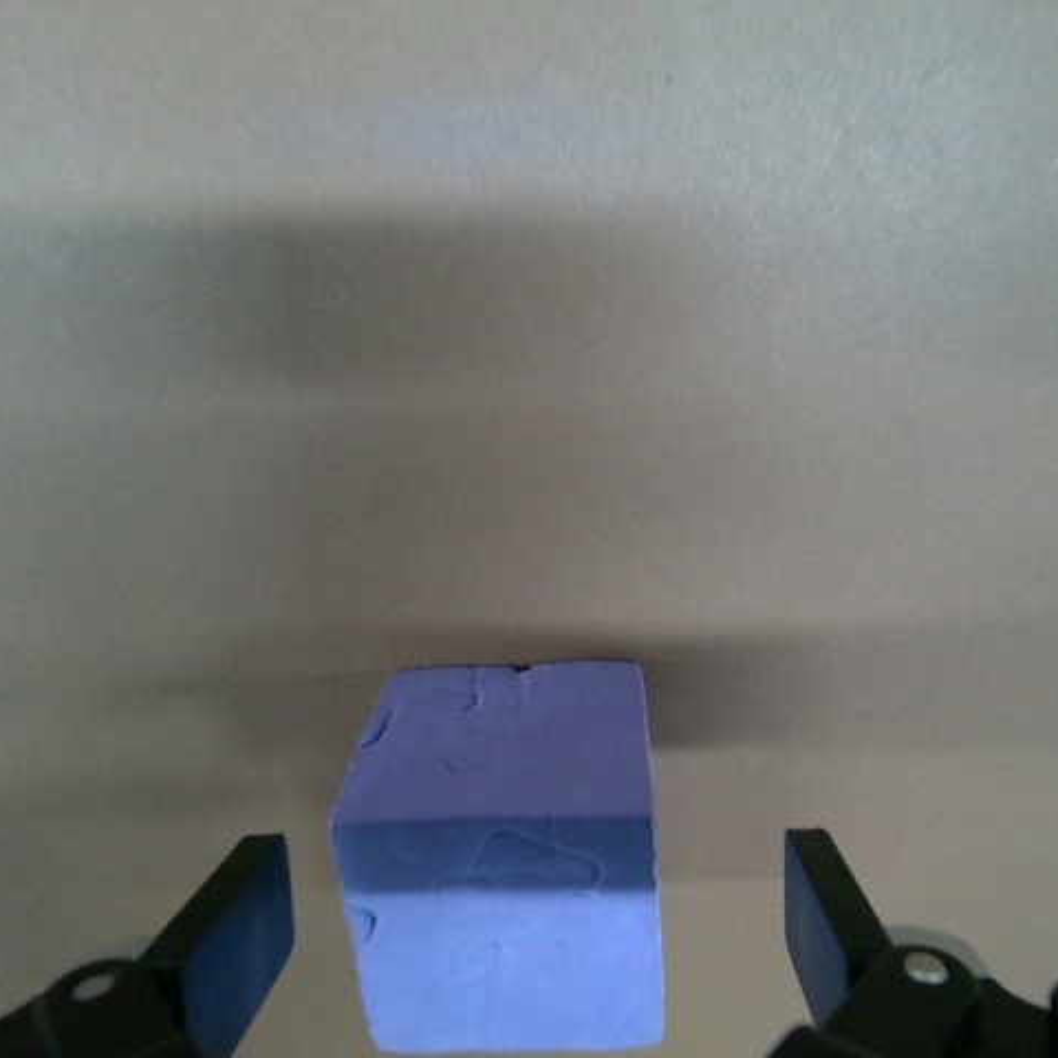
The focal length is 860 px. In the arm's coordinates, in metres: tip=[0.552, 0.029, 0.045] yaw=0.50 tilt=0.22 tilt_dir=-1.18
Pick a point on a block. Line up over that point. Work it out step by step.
Block: pixel (505, 882)
Where the gripper would land: (540, 842)
Offset right in the image: about -0.003 m
Offset up in the image: about 0.009 m, ignoring height (the point only appears below the landing spot because of the viewpoint)
Image right, in the arm's axes = (cos(yaw), sin(yaw)) = (cos(0.50), sin(0.50)) = (0.878, 0.479)
Image up, in the arm's axes = (-sin(yaw), cos(yaw)) = (-0.479, 0.878)
Move = offset right * image right + offset up * image up = -0.003 * (0.878, 0.479) + 0.009 * (-0.479, 0.878) = (-0.007, 0.006) m
New position = tip + move = (0.552, 0.029) + (-0.007, 0.006) = (0.545, 0.035) m
Distance to move = sqrt((-0.007)^2 + 0.006^2) = 0.009 m
Lined up to begin with (within 0.02 m)? 0.009 < 0.02, so yes
